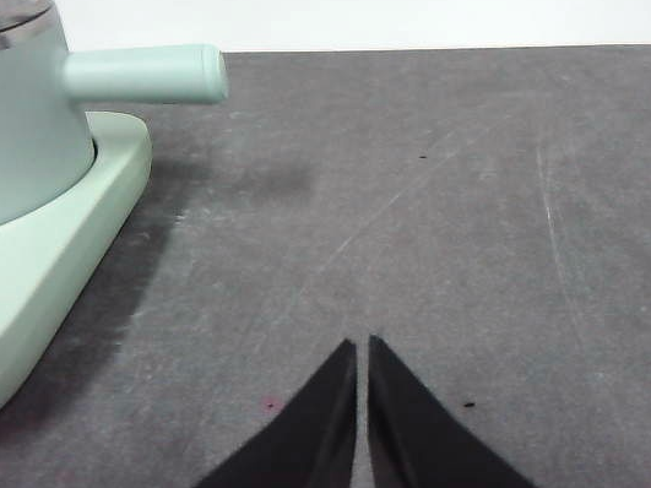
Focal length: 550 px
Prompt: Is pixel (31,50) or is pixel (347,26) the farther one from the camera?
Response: Pixel (347,26).

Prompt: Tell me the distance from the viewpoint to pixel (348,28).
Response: 67 cm.

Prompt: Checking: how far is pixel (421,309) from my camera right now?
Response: 30 cm.

